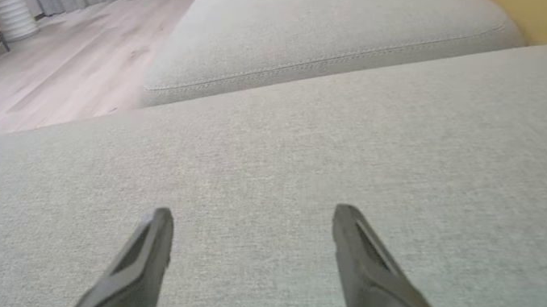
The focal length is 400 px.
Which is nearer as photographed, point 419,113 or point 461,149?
point 461,149

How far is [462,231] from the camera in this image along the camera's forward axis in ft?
0.617

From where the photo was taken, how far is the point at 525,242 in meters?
0.178

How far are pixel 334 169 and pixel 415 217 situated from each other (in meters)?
0.059

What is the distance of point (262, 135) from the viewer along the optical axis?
0.293 metres

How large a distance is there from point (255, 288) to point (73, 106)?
5.227 feet

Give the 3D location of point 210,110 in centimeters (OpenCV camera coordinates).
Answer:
(-5.6, -3.8, 35.7)

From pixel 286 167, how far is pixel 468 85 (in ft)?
0.543

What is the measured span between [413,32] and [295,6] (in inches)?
7.75

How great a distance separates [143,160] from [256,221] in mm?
121

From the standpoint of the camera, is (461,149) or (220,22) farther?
(220,22)

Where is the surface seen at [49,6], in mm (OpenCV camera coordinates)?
(-2044, -1350, 3604)

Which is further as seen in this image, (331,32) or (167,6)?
(167,6)

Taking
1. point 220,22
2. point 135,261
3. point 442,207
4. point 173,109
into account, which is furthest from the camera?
point 220,22

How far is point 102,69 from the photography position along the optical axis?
188.3cm

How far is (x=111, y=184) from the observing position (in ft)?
0.882

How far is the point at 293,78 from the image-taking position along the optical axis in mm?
557

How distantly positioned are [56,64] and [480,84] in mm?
2316

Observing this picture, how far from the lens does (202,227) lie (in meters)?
0.215

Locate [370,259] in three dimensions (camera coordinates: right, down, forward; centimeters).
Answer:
(2.1, 2.2, 8.4)

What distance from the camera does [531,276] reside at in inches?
6.46

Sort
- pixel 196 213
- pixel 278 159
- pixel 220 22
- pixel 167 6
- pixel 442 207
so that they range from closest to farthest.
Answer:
1. pixel 442 207
2. pixel 196 213
3. pixel 278 159
4. pixel 220 22
5. pixel 167 6

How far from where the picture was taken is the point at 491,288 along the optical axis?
0.162m
